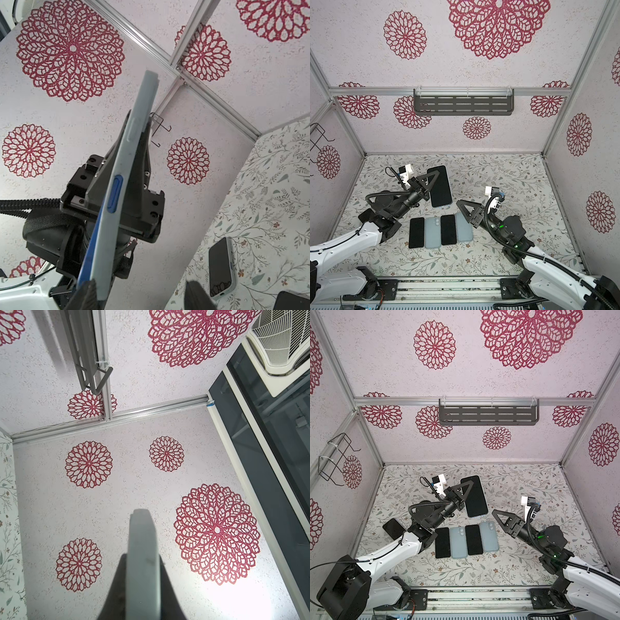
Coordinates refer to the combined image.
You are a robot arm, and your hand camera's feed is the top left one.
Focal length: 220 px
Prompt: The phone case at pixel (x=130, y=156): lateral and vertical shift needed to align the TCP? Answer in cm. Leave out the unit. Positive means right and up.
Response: (-0.5, +3.4)

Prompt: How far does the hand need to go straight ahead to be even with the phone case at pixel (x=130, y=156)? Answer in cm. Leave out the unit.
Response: 6.3

